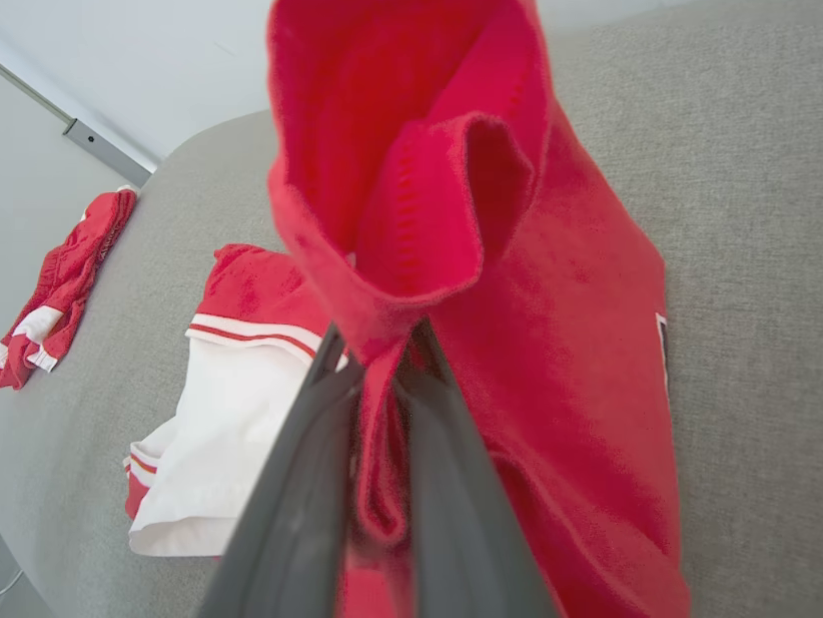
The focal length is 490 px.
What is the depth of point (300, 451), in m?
0.07
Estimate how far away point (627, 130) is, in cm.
24.2
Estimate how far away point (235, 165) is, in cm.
48.9
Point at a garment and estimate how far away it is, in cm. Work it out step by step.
Pixel: (34, 344)
Edges: (8, 386), (123, 186)
Span in the image = √((123 − 8)² + (386 − 186)²) = 231 px
Physical span ≈ 24.8 cm
Depth = focal length × physical span / span in the image = 490 × 24.8 / 231 = 52.6 cm
